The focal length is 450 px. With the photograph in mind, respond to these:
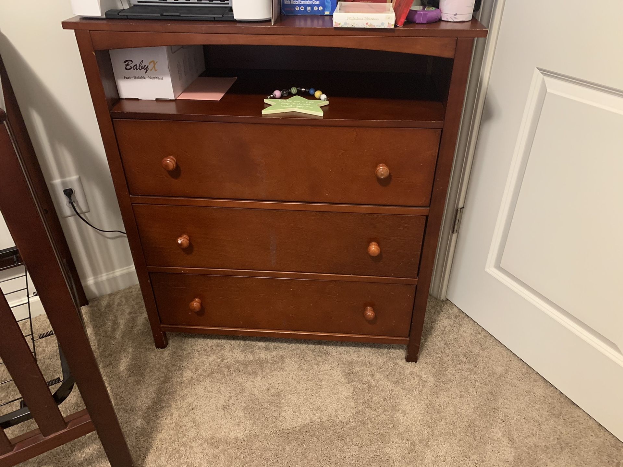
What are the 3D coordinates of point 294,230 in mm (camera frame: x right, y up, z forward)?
(-42, 8, 1079)

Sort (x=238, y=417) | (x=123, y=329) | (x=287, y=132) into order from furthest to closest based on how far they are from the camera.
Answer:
(x=123, y=329), (x=238, y=417), (x=287, y=132)

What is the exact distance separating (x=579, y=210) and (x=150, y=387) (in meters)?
1.17

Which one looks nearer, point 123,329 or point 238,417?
point 238,417

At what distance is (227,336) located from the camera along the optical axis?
4.47 ft

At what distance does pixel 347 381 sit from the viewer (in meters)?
1.23

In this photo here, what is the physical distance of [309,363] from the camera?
1279mm

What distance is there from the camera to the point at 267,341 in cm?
135

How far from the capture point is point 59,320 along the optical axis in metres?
0.76

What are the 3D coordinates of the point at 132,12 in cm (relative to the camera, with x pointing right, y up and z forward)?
(-36, 44, 88)

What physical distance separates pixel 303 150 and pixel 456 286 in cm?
78

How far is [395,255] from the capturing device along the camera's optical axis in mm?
1100

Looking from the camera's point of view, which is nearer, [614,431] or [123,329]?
[614,431]

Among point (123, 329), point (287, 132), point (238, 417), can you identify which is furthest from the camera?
point (123, 329)

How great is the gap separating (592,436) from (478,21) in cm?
103

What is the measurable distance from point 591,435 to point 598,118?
0.77m

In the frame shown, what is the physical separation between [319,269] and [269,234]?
0.16 m

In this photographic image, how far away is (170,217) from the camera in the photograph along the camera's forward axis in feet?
3.54

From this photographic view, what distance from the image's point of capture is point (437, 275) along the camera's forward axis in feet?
4.86

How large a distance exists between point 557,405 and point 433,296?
0.48 metres

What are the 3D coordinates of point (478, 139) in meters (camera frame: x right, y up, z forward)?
(0.46, 0.26, 1.22)

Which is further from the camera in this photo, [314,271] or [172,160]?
[314,271]

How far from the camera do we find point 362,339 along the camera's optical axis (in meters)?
1.26
